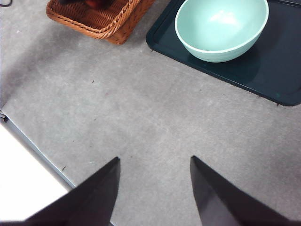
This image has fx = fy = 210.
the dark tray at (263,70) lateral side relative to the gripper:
Right.
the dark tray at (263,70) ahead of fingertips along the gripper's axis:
193 mm.
